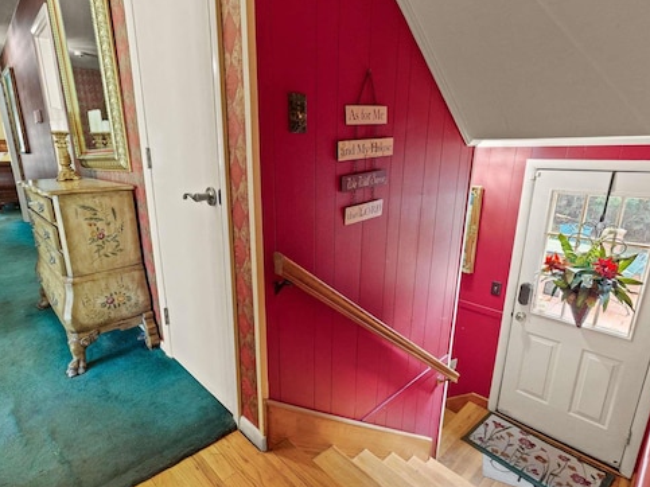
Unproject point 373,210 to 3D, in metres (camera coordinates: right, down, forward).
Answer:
(0.20, -0.14, 1.61)

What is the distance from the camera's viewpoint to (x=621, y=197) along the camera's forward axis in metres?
2.59

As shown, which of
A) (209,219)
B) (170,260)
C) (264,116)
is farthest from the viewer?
(170,260)

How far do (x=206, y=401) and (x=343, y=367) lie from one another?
64 centimetres

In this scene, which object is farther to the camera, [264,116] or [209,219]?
[209,219]

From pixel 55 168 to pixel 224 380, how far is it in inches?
110

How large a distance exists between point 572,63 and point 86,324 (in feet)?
7.87

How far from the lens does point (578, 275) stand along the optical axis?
2.69 m

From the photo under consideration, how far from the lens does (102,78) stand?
1.82 metres

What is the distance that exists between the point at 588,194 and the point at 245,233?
103 inches

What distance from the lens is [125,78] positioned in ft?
5.53

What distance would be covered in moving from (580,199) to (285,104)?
250 centimetres

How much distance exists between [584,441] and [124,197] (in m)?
3.73

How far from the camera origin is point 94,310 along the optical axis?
1.77m

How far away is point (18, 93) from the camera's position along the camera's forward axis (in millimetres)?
3729

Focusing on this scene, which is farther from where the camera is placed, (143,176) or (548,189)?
(548,189)

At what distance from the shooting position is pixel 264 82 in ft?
3.55

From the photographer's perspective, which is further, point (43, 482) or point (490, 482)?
point (490, 482)

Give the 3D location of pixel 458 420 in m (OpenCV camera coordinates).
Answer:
(1.17, 1.59, 3.33)

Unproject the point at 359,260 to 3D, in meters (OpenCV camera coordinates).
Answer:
(0.15, 0.08, 1.62)

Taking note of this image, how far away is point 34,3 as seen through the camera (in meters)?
2.56

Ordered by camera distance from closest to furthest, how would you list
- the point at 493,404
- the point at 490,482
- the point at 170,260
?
the point at 170,260 → the point at 490,482 → the point at 493,404

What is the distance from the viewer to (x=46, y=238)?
1.91m
